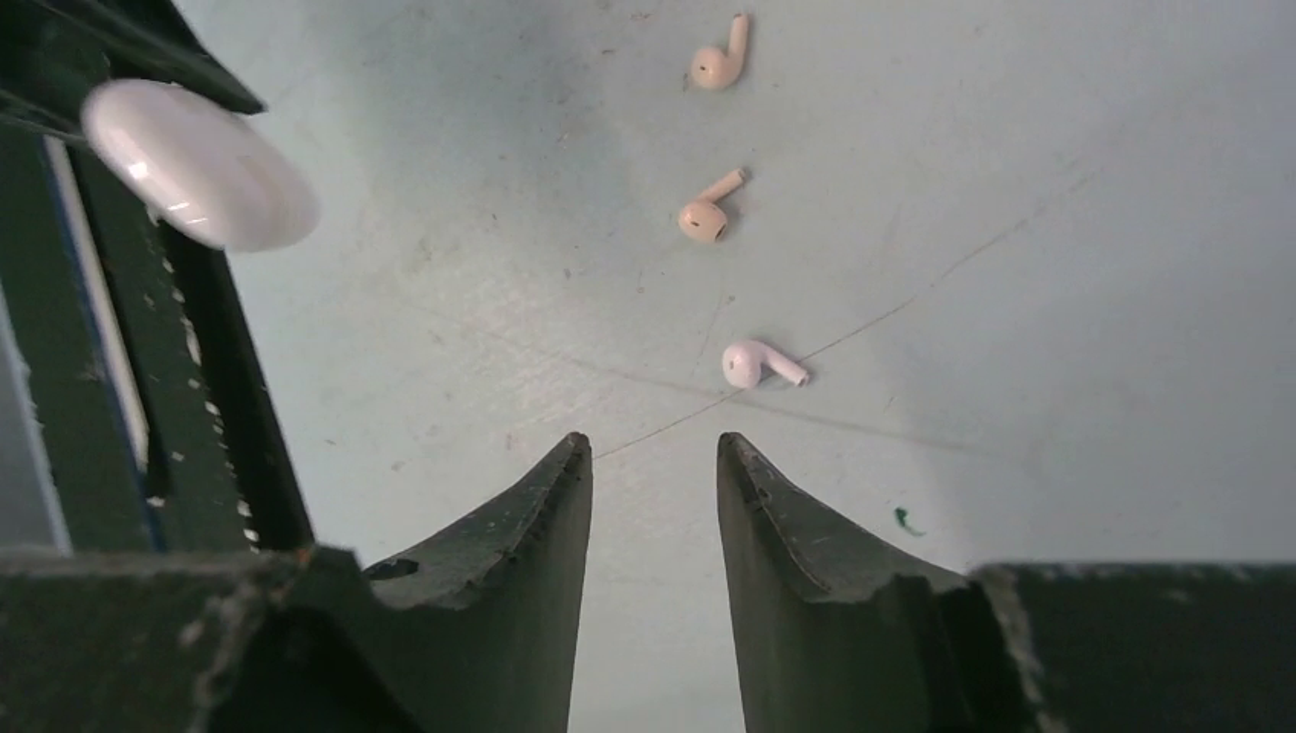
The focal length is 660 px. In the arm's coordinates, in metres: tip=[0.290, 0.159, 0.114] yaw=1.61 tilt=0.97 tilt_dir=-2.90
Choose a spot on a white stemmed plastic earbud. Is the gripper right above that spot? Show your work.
White stemmed plastic earbud: at (745, 359)
Going straight down, the gripper lands at: (733, 428)
Gap right in the image ≈ 0.007 m
Gap up in the image ≈ 0.026 m
Image right, in the arm's axes = (cos(yaw), sin(yaw)) = (cos(1.61), sin(1.61)) = (-0.039, 0.999)
Image up, in the arm's axes = (-sin(yaw), cos(yaw)) = (-0.999, -0.039)
Move = gap right × image right + gap up × image up = 0.007 × (-0.039, 0.999) + 0.026 × (-0.999, -0.039) = (-0.026, 0.006) m
New position = tip + move = (0.290, 0.159) + (-0.026, 0.006) = (0.264, 0.165) m
Distance to move = √((-0.026)² + 0.006²) = 0.027 m
Lined up (within 0.02 m)? 0.027 ≥ 0.02, so no
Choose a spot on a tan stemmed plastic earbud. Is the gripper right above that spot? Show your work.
Tan stemmed plastic earbud: at (717, 67)
Going straight down, the gripper lands at: (733, 428)
Gap right in the image ≈ -0.001 m
Gap up in the image ≈ 0.135 m
Image right, in the arm's axes = (cos(yaw), sin(yaw)) = (cos(1.61), sin(1.61)) = (-0.039, 0.999)
Image up, in the arm's axes = (-sin(yaw), cos(yaw)) = (-0.999, -0.039)
Move = gap right × image right + gap up × image up = -0.001 × (-0.039, 0.999) + 0.135 × (-0.999, -0.039) = (-0.135, -0.006) m
New position = tip + move = (0.290, 0.159) + (-0.135, -0.006) = (0.155, 0.153) m
Distance to move = √((-0.135)² + (-0.006)²) = 0.135 m
Lined up (within 0.02 m)? 0.135 ≥ 0.02, so no
